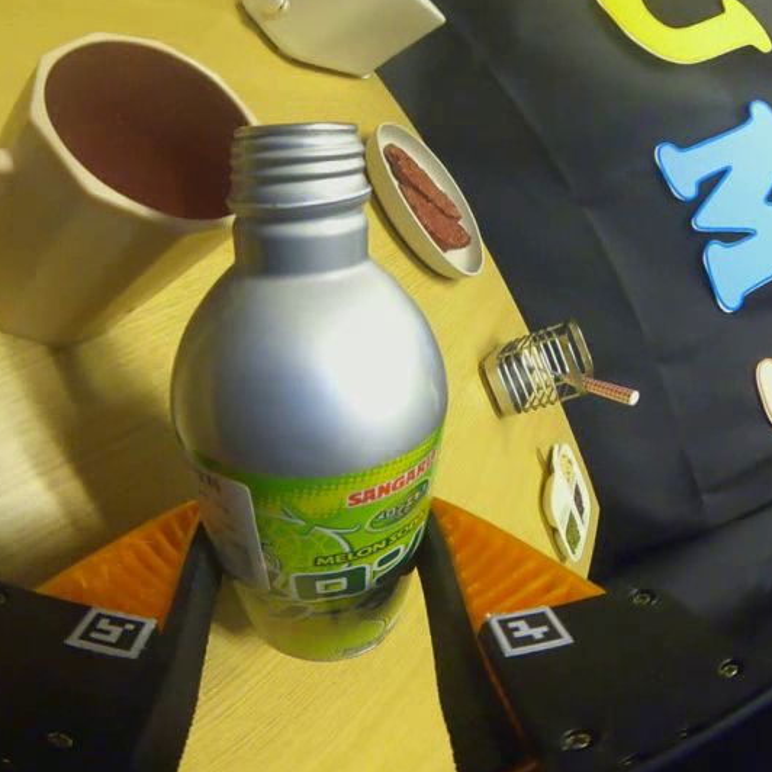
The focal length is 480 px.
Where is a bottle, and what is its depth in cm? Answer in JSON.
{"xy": [311, 391], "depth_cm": 8.3}
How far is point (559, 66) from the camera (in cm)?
59.6
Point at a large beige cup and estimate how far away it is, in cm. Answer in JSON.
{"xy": [105, 187], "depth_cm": 11.6}
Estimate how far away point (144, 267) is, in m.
0.15
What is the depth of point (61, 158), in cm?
10.9
